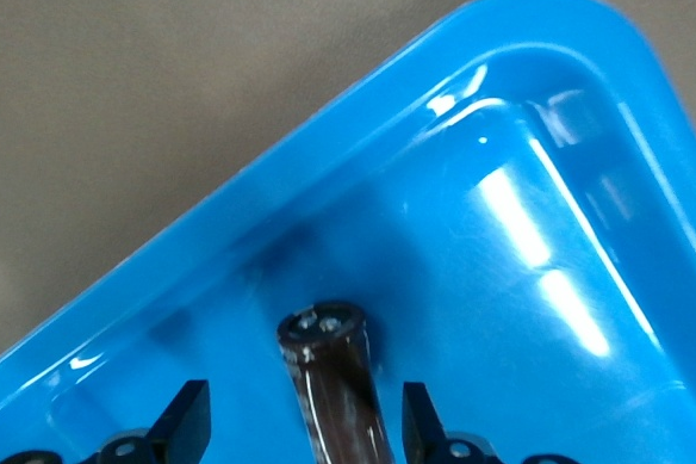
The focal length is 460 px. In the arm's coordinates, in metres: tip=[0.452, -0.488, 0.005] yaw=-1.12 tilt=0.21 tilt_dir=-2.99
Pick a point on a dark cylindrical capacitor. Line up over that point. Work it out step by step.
Dark cylindrical capacitor: pixel (323, 339)
Going straight down, the gripper lands at: (304, 417)
Gap right in the picture ≈ 0.009 m
Gap up in the picture ≈ 0.039 m
Picture right, in the arm's axes = (cos(yaw), sin(yaw)) = (cos(-1.12), sin(-1.12)) = (0.436, -0.900)
Picture up, in the arm's axes = (-sin(yaw), cos(yaw)) = (0.900, 0.436)
Move = gap right * picture right + gap up * picture up = 0.009 * (0.436, -0.900) + 0.039 * (0.900, 0.436) = (0.039, 0.009) m
Target = tip + move = (0.452, -0.488) + (0.039, 0.009) = (0.491, -0.479) m
Distance to move = sqrt(0.039^2 + 0.009^2) = 0.040 m
Already lined up (within 0.02 m)? 0.040 >= 0.02, so no
